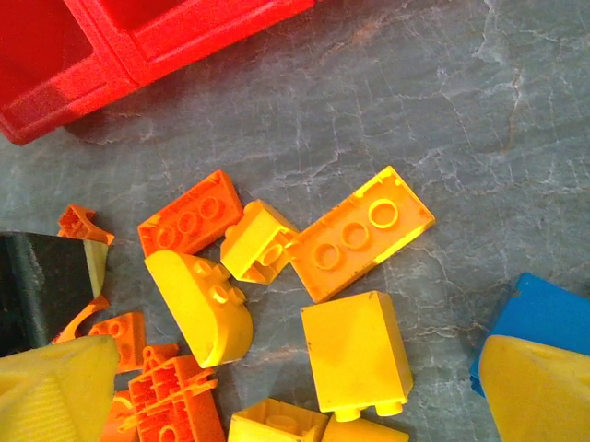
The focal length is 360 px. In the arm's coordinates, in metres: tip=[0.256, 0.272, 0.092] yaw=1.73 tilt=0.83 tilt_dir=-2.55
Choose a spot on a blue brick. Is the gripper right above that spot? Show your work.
Blue brick: pixel (544, 319)
Going straight down, the gripper lands at: (351, 343)
Error right in the image ≈ 0.063 m
Error up in the image ≈ 0.008 m
Image right, in the arm's axes = (cos(yaw), sin(yaw)) = (cos(1.73), sin(1.73)) = (-0.159, 0.987)
Image up, in the arm's axes = (-sin(yaw), cos(yaw)) = (-0.987, -0.159)
Move = error right × image right + error up × image up = 0.063 × (-0.159, 0.987) + 0.008 × (-0.987, -0.159) = (-0.018, 0.061) m
Target = tip + move = (0.256, 0.272) + (-0.018, 0.061) = (0.238, 0.333) m
Length of the move = √((-0.018)² + 0.061²) = 0.064 m
Lined up (within 0.02 m)? 0.064 ≥ 0.02, so no
